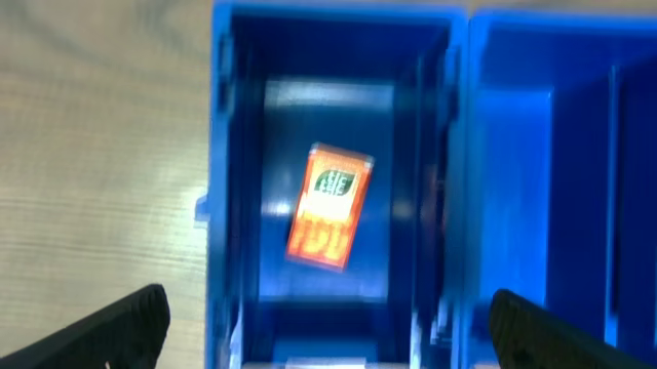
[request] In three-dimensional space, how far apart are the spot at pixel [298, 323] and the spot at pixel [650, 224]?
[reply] 0.183 m
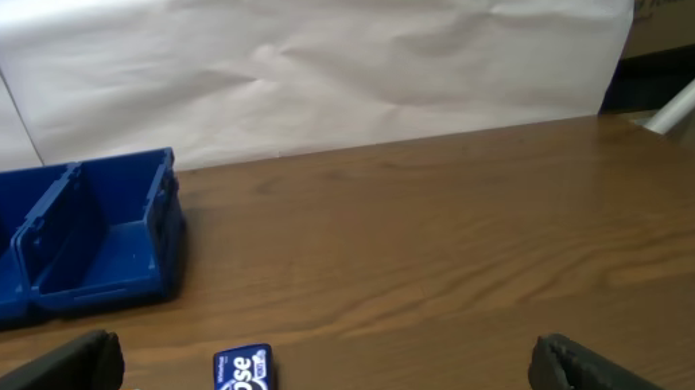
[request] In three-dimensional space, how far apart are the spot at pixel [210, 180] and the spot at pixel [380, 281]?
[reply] 0.295 m
